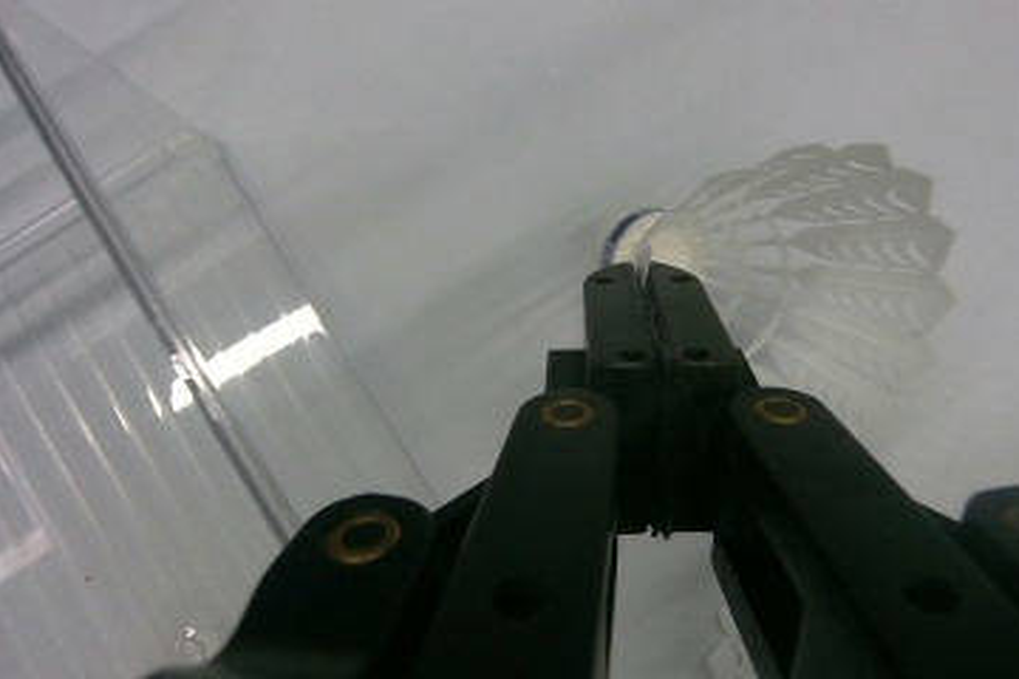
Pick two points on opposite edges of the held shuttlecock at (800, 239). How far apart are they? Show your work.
Actual size ≈ 7.5 cm
Endpoints: (720, 173), (929, 346)
Size in pixels = √((929 - 720)² + (346 - 173)²) = 271 px
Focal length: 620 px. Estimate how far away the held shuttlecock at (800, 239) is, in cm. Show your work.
Depth = focal length · actual size / size in pixels = 620 · 7.5 / 271 = 17.2 cm
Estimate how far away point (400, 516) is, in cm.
6.3
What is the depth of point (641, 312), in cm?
10.5
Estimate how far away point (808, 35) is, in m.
0.181
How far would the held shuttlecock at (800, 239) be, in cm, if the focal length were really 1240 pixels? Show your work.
Depth = focal length · actual size / size in pixels = 1240 · 7.5 / 271 = 34.3 cm
